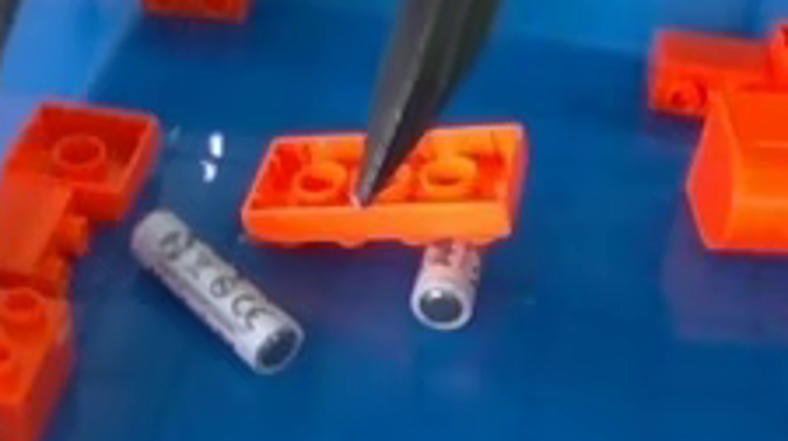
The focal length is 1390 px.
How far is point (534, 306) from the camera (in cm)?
31.4
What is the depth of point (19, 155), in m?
0.33
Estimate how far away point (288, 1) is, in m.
0.40
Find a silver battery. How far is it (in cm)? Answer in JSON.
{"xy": [208, 285], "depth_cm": 29.6}
